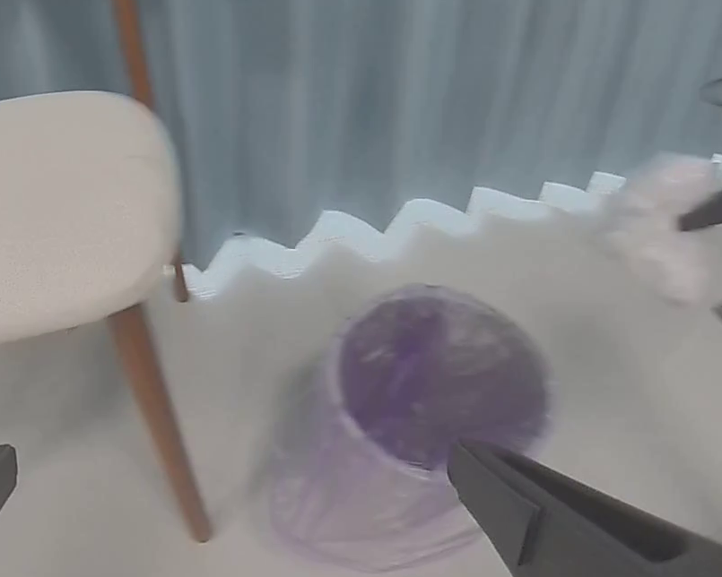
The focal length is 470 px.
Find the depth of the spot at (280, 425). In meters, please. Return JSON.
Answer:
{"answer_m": 0.702}
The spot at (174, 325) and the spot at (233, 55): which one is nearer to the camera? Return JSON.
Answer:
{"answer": "spot at (233, 55)"}
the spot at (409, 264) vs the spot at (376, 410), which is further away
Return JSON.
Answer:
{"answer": "spot at (409, 264)"}
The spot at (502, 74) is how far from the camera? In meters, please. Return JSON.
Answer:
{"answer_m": 0.846}
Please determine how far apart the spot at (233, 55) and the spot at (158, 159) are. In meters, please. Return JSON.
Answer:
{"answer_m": 0.447}
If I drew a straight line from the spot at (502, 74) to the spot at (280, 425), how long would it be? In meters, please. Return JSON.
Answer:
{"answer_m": 0.741}
